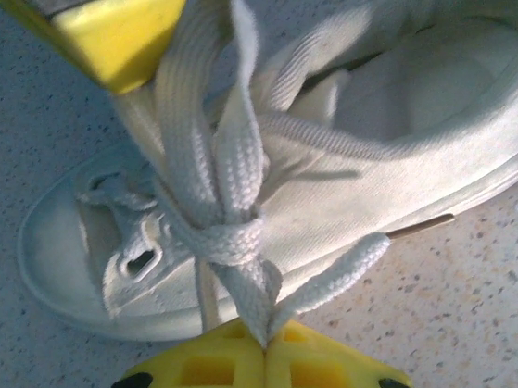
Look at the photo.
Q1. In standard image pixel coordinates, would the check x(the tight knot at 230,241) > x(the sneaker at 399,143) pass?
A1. no

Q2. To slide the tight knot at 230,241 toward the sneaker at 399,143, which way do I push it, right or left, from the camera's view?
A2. right

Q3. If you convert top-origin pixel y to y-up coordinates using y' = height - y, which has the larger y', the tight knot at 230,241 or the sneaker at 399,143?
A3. the sneaker

